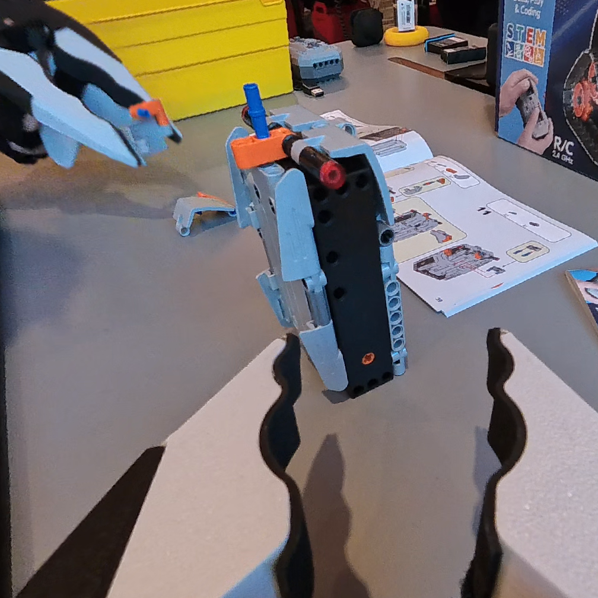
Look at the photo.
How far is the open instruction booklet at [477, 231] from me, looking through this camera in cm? 32.4 cm
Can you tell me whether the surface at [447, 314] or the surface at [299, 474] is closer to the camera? the surface at [299, 474]
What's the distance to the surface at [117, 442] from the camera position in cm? 23.5 cm
